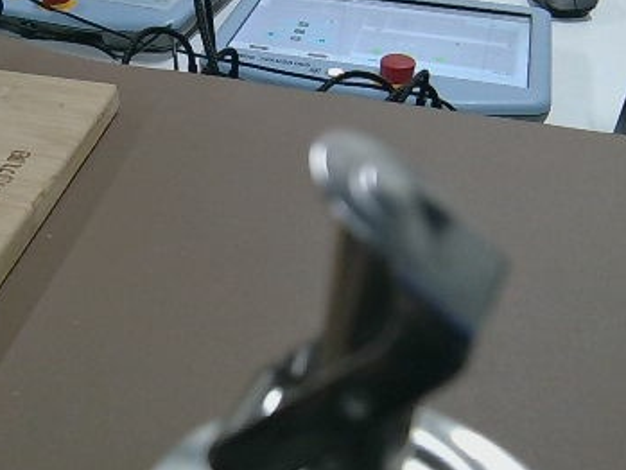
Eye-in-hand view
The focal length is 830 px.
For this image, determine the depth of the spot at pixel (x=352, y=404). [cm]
11.3 cm
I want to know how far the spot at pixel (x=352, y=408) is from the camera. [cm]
11.4 cm
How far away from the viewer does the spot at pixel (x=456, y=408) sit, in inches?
12.8 in
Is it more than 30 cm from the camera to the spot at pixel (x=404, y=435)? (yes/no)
no
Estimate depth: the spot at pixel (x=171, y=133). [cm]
46.8 cm
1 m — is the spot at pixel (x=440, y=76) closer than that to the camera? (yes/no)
yes
